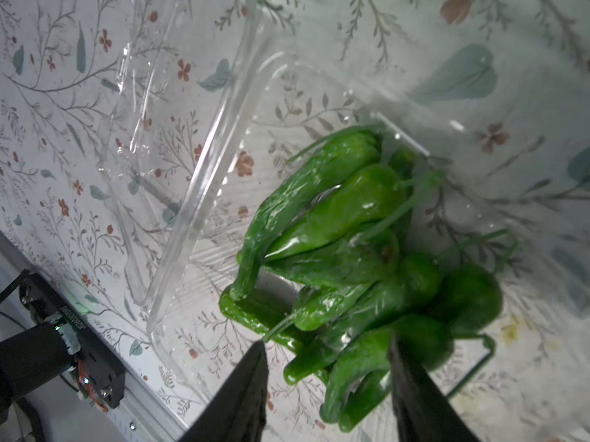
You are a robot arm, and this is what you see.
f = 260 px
- After a quarter turn to the right, which edge would the container @ 585,351 be closer to, the bottom or top?
- bottom
- Which side of the image is free of the container @ 585,351, left or right?
- left
